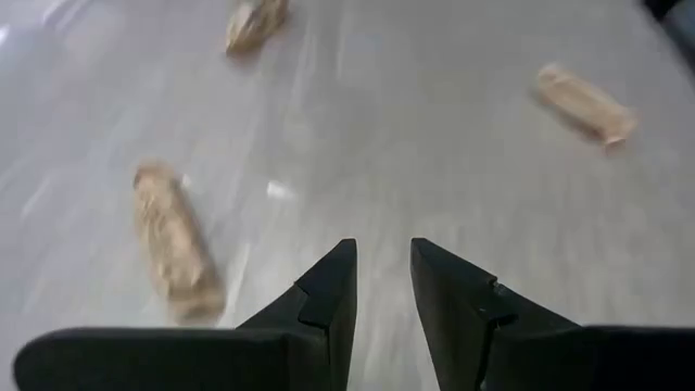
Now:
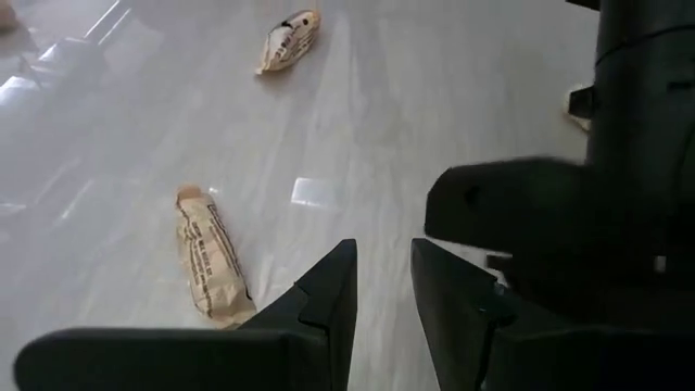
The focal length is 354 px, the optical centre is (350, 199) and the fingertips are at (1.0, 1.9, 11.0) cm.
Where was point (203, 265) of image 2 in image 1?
[162, 247]
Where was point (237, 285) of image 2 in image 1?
[200, 265]
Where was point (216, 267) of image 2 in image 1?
[176, 249]
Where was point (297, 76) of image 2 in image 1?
[267, 53]
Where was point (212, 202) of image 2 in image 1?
[174, 182]
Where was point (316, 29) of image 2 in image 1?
[287, 4]
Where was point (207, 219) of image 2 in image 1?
[168, 200]
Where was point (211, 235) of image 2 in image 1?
[171, 215]
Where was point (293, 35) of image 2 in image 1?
[262, 8]
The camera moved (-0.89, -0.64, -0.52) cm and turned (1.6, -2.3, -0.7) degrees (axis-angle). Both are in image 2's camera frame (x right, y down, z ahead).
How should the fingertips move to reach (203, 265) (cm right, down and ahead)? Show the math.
In image 1: (162, 247)
Lens distortion: small
With the camera's turn undone = (162, 247) rotated by (-1.6, 2.3, 0.7) degrees = (179, 254)
Shift in x = 179 - 203 = -24 px
Pixels from centre = 179 - 350 = -171 px
Depth = (focal length · move right - pixels from centre · move ahead) / shift = (354 · (-0.89) - (-171) · (-0.52)) / (-24) = (-315.06 - 88.92) / (-24) = -403.98 / (-24) = 16.8 cm
Right of the camera = (x - centre x) · depth / focal length = (203 - 350) · 16.8 / 354 = -7.0 cm
Down from the camera = (y - centre y) · depth / focal length = (265 - 199) · 16.8 / 354 = 3.1 cm
From the fingertips = (right, down, depth) - fingertips = (-7.0, 3.1, 16.8) - (1.0, 1.9, 11.0) = (-8.0, 1.2, 5.8) cm
Would closing now pinch that exact spot? no
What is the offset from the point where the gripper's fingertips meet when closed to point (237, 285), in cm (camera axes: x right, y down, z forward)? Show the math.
In image 1: (200, 265)
Lens distortion: small
With the camera's turn undone = (200, 265) rotated by (-1.6, 2.3, 0.7) degrees = (215, 272)
Shift in x = 215 - 237 = -22 px
Pixels from centre = 215 - 350 = -135 px
Depth = (focal length · move right - pixels from centre · move ahead) / shift = (354 · (-0.89) - (-135) · (-0.52)) / (-22) = (-315.06 - 70.2) / (-22) = -385.26 / (-22) = 17.5 cm
Right of the camera = (x - centre x) · depth / focal length = (237 - 350) · 17.5 / 354 = -5.6 cm
Down from the camera = (y - centre y) · depth / focal length = (285 - 199) · 17.5 / 354 = 4.3 cm
From the fingertips = (right, down, depth) - fingertips = (-5.6, 4.3, 17.5) - (1.0, 1.9, 11.0) = (-6.6, 2.4, 6.5) cm
Would closing now pinch that exact spot? no
